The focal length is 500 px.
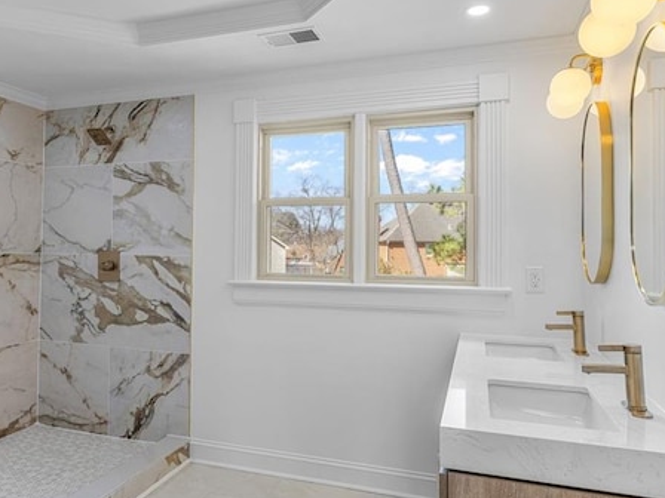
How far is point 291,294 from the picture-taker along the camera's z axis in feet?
9.33

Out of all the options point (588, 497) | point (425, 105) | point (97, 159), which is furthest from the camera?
point (97, 159)

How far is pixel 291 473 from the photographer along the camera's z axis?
280 centimetres

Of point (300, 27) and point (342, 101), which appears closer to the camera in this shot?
point (300, 27)

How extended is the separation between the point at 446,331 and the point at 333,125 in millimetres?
1312

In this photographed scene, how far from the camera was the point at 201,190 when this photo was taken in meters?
3.00

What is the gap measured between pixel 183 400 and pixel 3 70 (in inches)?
88.1

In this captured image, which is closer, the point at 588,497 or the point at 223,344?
the point at 588,497

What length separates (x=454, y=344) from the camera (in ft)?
8.67

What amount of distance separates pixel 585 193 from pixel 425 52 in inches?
41.5

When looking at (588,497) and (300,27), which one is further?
(300,27)

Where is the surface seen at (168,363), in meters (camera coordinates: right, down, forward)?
(-1.03, 0.72, 3.03)

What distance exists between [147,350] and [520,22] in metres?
2.71

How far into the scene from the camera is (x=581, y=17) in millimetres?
2325

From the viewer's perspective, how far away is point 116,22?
2381 mm

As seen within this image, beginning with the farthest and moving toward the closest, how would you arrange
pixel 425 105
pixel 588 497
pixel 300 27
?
pixel 425 105 > pixel 300 27 > pixel 588 497

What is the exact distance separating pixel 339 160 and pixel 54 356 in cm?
233

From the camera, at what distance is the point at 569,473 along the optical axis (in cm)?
115

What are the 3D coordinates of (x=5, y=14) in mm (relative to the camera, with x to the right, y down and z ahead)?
(-1531, -1102, 2197)

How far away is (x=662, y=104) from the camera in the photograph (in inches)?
54.3

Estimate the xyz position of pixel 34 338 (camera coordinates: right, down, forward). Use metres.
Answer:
(-2.05, 0.62, 3.23)

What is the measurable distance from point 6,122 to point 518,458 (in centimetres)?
339

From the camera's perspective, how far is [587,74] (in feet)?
6.36
